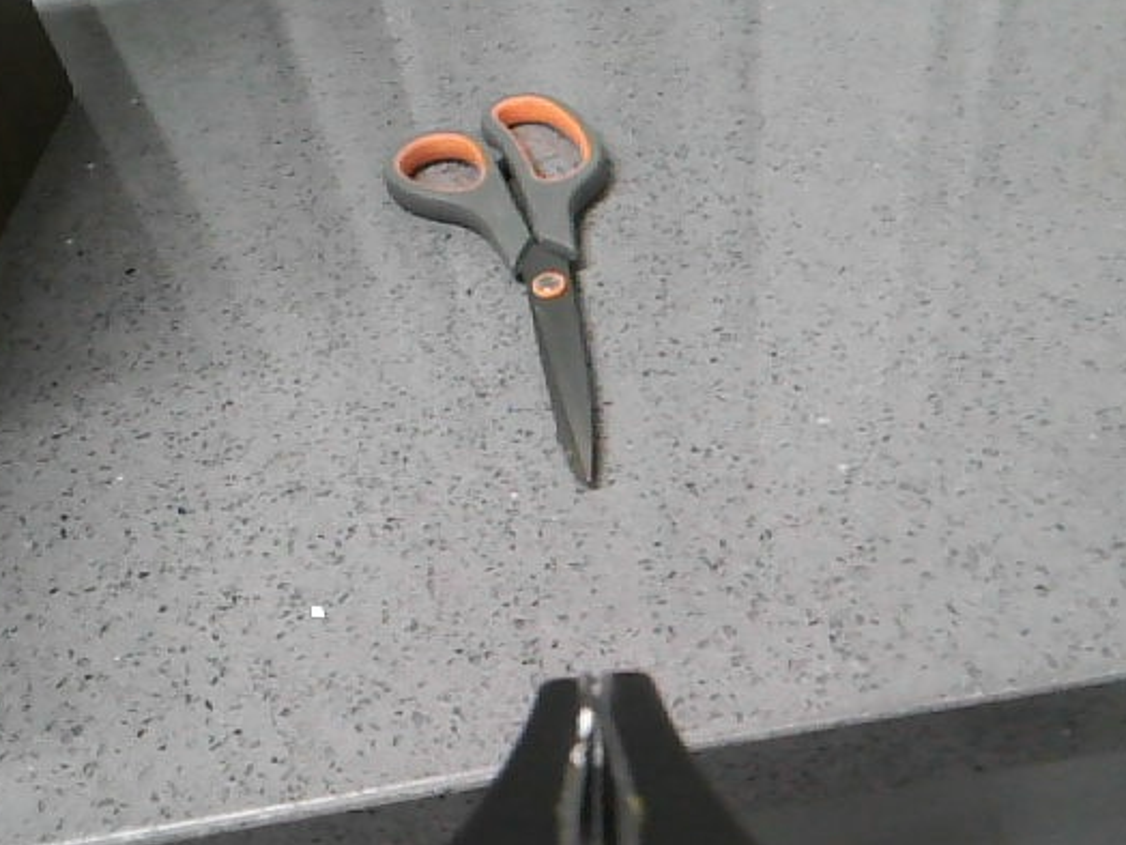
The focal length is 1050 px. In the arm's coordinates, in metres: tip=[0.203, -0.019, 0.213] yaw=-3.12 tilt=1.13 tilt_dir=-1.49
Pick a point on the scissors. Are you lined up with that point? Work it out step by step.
Scissors: pixel (525, 231)
Spot straight below the gripper: below the image
Offset right in the image: about -0.031 m
Offset up in the image: about 0.245 m
Image right, in the arm's axes = (cos(yaw), sin(yaw)) = (cos(-3.12), sin(-3.12)) = (-1.000, -0.022)
Image up, in the arm's axes = (-sin(yaw), cos(yaw)) = (0.022, -1.000)
Move = offset right * image right + offset up * image up = -0.031 * (-1.000, -0.022) + 0.245 * (0.022, -1.000) = (0.036, -0.244) m
Goal = tip + move = (0.203, -0.019) + (0.036, -0.244) = (0.239, -0.263) m
Length of the move = sqrt(0.036^2 + (-0.244)^2) = 0.247 m
Lined up (within 0.02 m)? 0.247 >= 0.02, so no
